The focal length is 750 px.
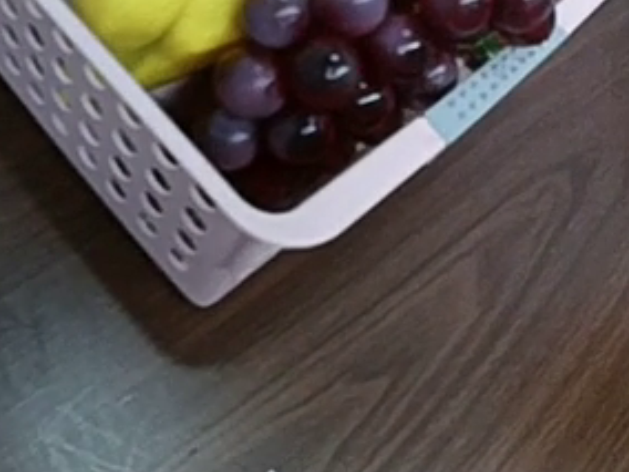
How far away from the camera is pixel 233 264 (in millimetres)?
199

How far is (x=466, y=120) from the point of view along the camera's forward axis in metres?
0.208

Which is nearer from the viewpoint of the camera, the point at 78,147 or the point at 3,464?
the point at 3,464

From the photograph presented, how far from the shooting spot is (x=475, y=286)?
288 millimetres

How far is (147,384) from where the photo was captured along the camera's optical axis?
0.229m

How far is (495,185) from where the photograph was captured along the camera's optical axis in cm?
31.3

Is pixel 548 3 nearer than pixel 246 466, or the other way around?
pixel 548 3

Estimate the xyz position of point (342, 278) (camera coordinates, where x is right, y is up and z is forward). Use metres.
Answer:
(0.010, -0.015, 0.269)

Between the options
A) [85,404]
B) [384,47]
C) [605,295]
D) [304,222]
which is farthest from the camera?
[605,295]

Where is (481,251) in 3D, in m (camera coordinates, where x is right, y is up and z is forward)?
(0.067, -0.007, 0.296)

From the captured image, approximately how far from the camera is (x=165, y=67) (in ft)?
0.698

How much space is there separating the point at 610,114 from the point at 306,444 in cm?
23.6

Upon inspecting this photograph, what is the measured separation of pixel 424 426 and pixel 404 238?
0.073 meters

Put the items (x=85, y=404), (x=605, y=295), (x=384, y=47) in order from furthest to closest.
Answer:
(x=605, y=295) > (x=85, y=404) > (x=384, y=47)

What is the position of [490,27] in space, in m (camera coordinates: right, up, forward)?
(0.051, 0.059, 0.205)

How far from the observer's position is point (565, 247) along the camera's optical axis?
0.313 m

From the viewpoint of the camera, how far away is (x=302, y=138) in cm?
20.4

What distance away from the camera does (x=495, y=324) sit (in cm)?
28.4

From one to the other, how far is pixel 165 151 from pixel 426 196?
0.456 ft

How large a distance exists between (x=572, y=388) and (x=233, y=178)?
0.536 ft

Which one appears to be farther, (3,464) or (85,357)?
(85,357)
